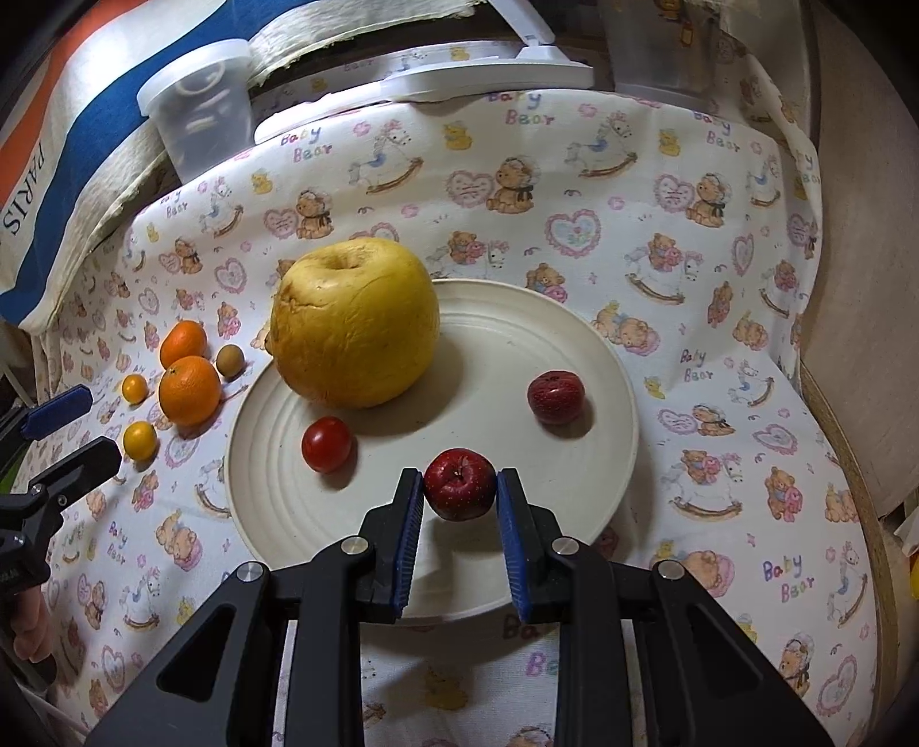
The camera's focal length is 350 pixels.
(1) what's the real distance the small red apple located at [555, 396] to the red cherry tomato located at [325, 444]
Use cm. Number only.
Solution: 10.4
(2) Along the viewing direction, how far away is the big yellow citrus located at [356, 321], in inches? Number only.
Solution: 5.4
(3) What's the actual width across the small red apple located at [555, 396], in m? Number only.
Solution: 0.026
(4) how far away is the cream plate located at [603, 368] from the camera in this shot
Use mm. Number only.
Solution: 161
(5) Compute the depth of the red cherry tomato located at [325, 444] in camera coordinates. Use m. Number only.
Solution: 0.150
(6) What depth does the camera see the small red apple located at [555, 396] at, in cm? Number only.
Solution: 14.9
